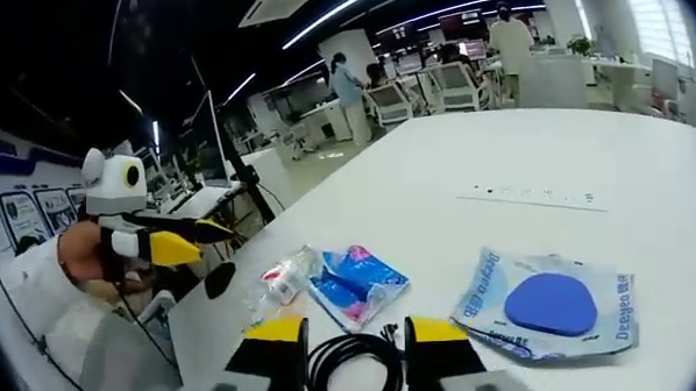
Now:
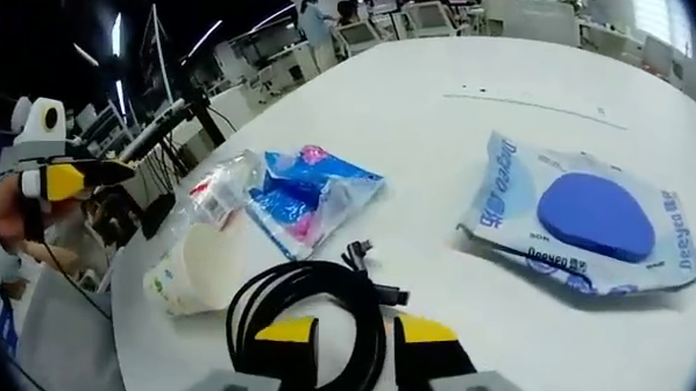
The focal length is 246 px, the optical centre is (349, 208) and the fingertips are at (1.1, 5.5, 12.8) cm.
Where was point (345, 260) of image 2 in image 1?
[381, 334]
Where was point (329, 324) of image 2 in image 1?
[369, 371]
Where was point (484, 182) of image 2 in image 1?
[469, 288]
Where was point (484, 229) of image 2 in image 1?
[465, 319]
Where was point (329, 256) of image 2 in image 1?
[371, 331]
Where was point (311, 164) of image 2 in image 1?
[356, 261]
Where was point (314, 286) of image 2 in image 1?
[361, 350]
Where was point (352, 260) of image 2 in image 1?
[386, 335]
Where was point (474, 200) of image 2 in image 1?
[459, 303]
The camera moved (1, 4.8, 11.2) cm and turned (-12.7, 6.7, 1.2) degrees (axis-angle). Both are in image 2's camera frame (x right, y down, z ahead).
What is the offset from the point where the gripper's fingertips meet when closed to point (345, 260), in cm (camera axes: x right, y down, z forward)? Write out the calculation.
Match in image 1: (381, 334)
Lens distortion: too large to triangulate
Estimated depth ≈ 16.1 cm
Right of the camera = (x - centre x) × depth / focal length = (345 - 349) × 16.1 / 246 = -0.3 cm
Down from the camera = (y - centre y) × depth / focal length = (260 - 208) × 16.1 / 246 = 3.4 cm
Offset = (right, down, depth) - fingertips = (-0.3, 3.4, 16.1) - (1.1, 5.5, 12.8) = (-1.4, -2.1, 3.3) cm
Would the fingertips close on that exact spot? no
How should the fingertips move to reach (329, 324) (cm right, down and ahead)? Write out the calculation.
Match in image 1: (369, 371)
Lens distortion: too large to triangulate
Estimated depth ≈ 14.3 cm
Right of the camera ≈ -1.3 cm
Down from the camera ≈ 7.4 cm
Offset = (right, down, depth) - fingertips = (-1.3, 7.4, 14.3) - (1.1, 5.5, 12.8) = (-2.4, 1.9, 1.5) cm
Would the fingertips close on that exact spot? no
